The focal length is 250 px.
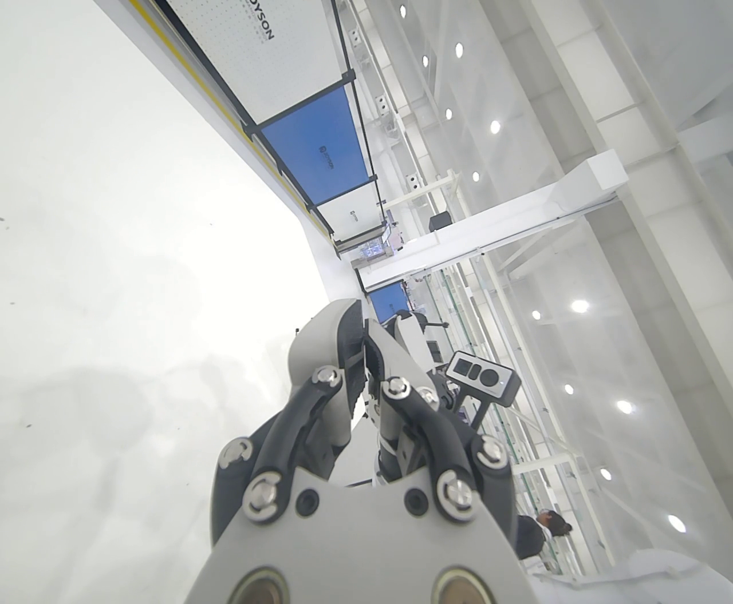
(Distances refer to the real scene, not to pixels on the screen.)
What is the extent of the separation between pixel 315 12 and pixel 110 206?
1.746m

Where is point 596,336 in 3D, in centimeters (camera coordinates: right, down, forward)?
(306.8, 33.3, 331.8)

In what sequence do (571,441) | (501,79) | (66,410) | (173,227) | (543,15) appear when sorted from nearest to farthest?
1. (66,410)
2. (173,227)
3. (543,15)
4. (501,79)
5. (571,441)

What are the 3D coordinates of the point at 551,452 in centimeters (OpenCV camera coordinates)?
(319.9, 237.3, 426.6)

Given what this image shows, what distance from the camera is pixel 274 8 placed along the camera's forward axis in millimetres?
1214

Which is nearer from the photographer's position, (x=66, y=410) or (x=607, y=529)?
(x=66, y=410)

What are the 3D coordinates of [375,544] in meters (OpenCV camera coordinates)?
(0.003, 0.047, 0.052)

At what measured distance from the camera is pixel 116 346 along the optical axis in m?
0.172

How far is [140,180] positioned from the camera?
0.775ft

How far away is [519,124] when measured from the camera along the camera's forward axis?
11.252ft

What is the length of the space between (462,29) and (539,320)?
4.441 meters

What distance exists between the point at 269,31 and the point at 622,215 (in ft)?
12.439

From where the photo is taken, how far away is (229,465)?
0.070 metres

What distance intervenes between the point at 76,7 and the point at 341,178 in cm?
220.6

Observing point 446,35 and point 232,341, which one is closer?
point 232,341

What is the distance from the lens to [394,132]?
4401 mm

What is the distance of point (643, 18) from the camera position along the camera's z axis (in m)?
2.415

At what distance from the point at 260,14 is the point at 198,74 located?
49.3 cm

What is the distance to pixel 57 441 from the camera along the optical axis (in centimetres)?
13.2

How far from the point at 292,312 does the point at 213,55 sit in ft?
5.608

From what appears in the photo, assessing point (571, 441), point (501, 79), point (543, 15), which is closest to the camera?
point (543, 15)

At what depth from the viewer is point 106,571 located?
0.434ft
